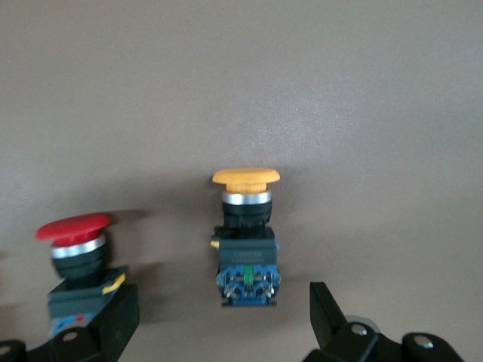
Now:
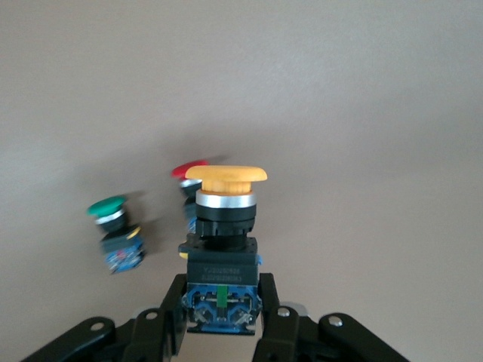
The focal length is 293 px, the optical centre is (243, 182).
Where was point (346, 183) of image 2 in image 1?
[343, 287]
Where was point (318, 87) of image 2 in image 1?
[309, 123]
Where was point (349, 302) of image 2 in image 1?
out of view
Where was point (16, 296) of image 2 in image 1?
out of view
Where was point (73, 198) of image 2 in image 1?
out of view
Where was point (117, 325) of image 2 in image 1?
on the gripper
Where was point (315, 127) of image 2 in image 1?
[299, 187]
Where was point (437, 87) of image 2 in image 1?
out of view
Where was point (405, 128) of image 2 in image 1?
[447, 207]
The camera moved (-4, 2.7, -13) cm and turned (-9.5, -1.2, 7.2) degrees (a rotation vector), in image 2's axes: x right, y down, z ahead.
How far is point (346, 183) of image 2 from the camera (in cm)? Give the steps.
Same point in image 1: (343, 287)
Lens distortion: small
With the camera's turn undone = (343, 287) rotated by (9.5, 1.2, -7.2) degrees = (355, 222)
Disparity in y = 222 - 183 = 39 px
Pixels from centre = 222 - 182 = 40 px
Depth = (focal length × move down - pixels from centre × move ahead) / disparity = (293 × 2.7 - 40 × (-13)) / 39 = (791.1 - (-520)) / 39 = 1311.1 / 39 = 33.6 cm
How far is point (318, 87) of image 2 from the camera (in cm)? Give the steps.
Same point in image 1: (309, 123)
Lens distortion: small
With the camera's turn undone = (309, 123) rotated by (9.5, 1.2, -7.2) degrees = (308, 61)
Disparity in y = 61 - 87 = -26 px
Pixels from centre = 61 - 182 = -121 px
Depth = (focal length × move down - pixels from centre × move ahead) / disparity = (293 × 2.7 - (-121) × (-13)) / (-26) = (791.1 - 1573) / (-26) = -781.9 / (-26) = 30.1 cm
